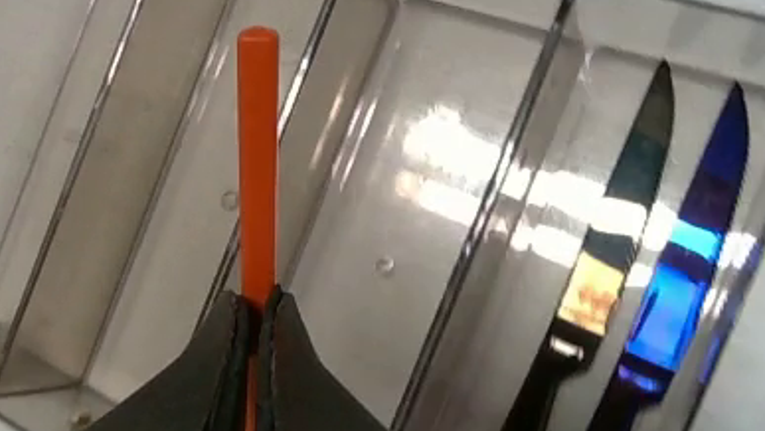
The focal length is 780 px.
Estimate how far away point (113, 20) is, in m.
0.387
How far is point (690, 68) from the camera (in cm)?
28.2
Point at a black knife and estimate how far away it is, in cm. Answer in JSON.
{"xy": [566, 350], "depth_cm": 28.8}
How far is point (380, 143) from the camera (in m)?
0.327
